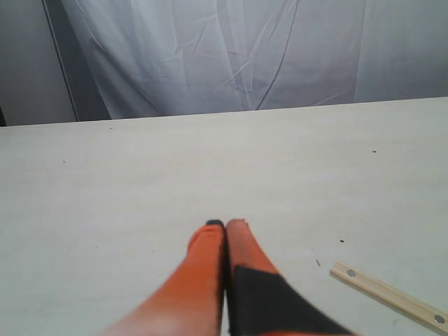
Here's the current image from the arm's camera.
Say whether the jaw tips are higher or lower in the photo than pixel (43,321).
In the photo, the jaw tips appear higher than pixel (43,321).
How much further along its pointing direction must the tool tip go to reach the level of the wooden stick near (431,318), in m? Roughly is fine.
0.13 m or so.
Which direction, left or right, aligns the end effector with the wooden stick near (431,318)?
Right, I think.
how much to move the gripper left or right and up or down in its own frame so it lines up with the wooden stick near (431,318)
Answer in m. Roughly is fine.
Move the gripper 0.18 m right and 0.16 m down.
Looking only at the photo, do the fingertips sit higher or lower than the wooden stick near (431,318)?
The fingertips are higher in the photo.
